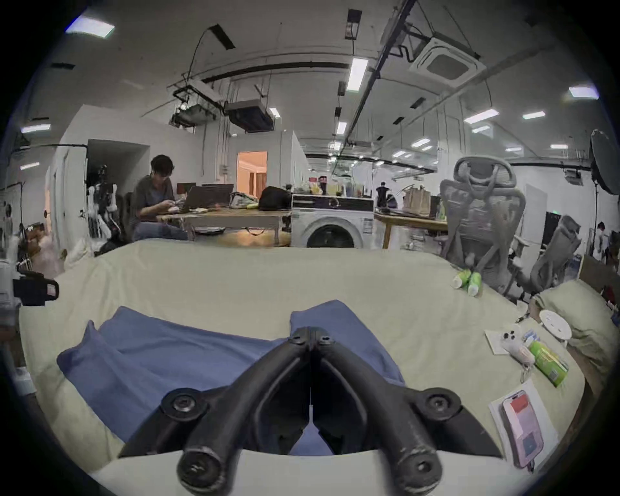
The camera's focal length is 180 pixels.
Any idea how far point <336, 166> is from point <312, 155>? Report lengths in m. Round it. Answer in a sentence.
The real-world distance between point <336, 166> and point <312, 155> is approximately 1.11 meters.
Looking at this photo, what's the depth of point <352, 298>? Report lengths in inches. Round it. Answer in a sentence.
Seen from the camera, point <352, 298> lies at a depth of 19 inches.
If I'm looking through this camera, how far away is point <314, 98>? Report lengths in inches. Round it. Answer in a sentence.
From where the picture was taken, point <314, 98> is about 208 inches away.
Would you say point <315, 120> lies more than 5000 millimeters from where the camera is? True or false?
True
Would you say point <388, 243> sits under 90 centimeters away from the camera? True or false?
False
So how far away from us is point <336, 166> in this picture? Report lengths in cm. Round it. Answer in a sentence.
From where the picture was taken, point <336, 166> is about 717 centimeters away.
